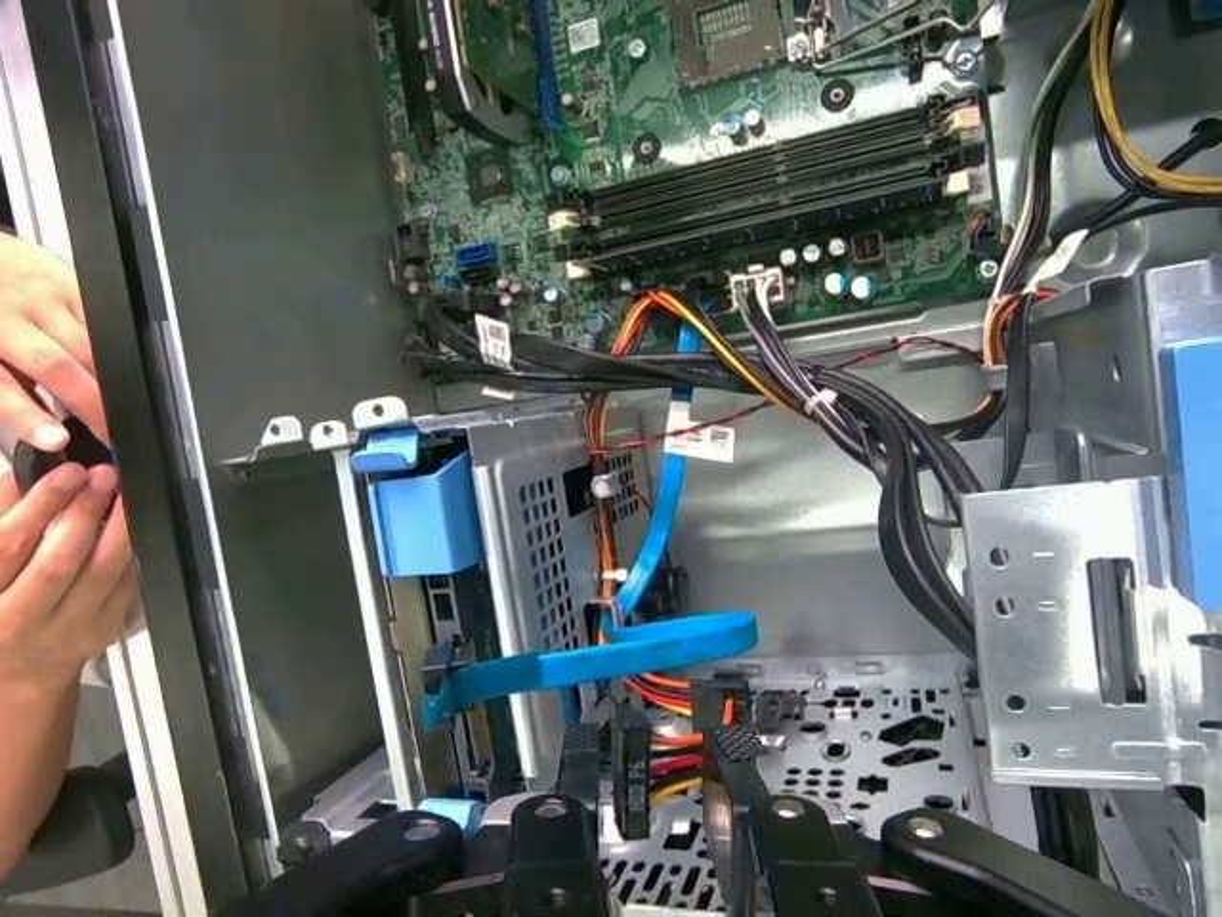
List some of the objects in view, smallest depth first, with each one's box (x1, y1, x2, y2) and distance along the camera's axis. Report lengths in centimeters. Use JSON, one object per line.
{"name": "silver metal bracket", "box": [964, 478, 1222, 789], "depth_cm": 14.4}
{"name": "yellow cable", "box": [1090, 0, 1222, 195], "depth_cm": 23.1}
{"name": "black RAM slot", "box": [573, 170, 943, 271], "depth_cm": 26.6}
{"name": "black RAM slot", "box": [590, 107, 947, 208], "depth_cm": 27.5}
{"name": "black RAM slot", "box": [598, 141, 930, 233], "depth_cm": 28.1}
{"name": "green expansion card", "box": [378, 0, 995, 348], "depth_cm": 32.0}

